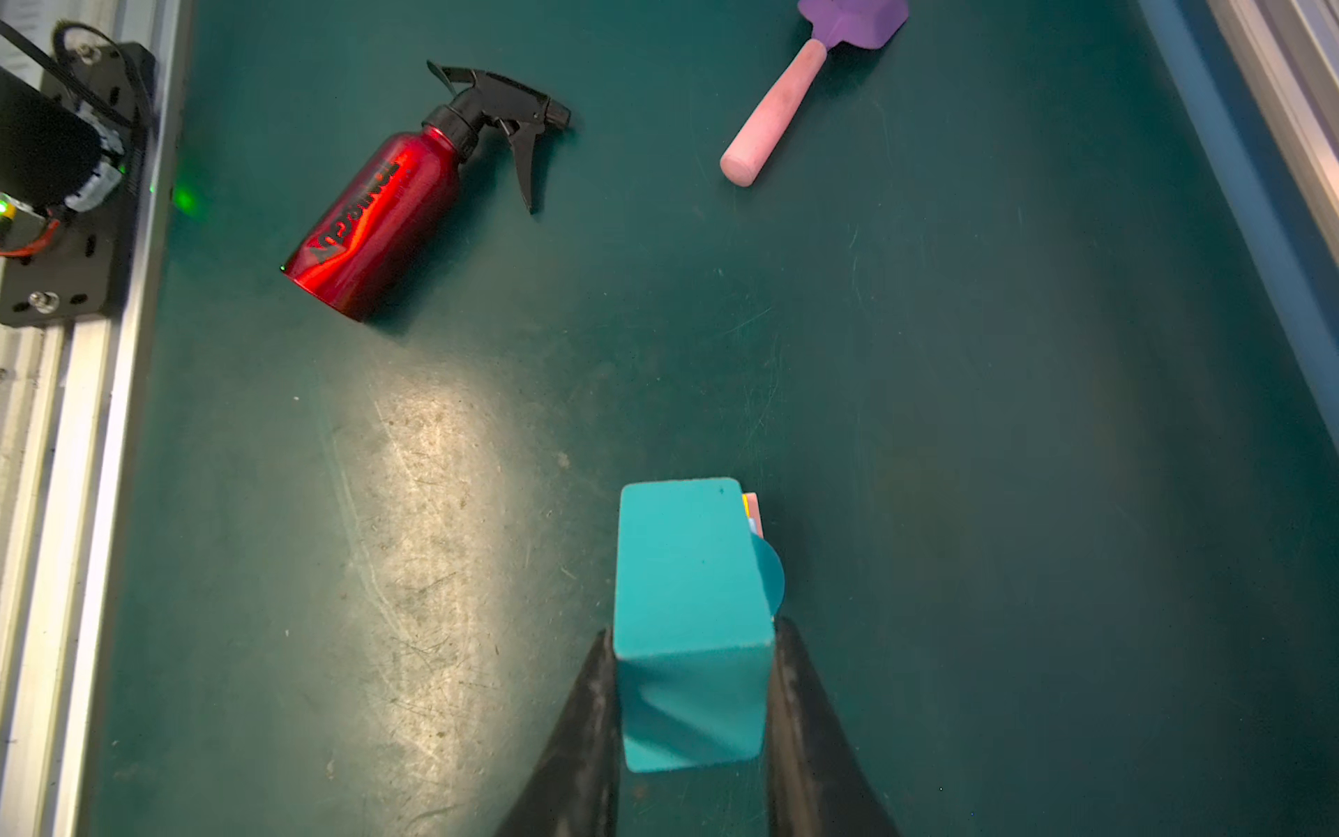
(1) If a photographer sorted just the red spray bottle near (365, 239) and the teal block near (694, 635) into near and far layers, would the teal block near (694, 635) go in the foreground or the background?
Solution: The foreground.
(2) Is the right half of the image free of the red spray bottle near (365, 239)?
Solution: Yes.
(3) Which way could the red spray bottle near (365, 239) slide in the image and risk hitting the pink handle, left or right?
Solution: Right.
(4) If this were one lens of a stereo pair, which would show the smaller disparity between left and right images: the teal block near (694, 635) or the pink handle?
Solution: The pink handle.
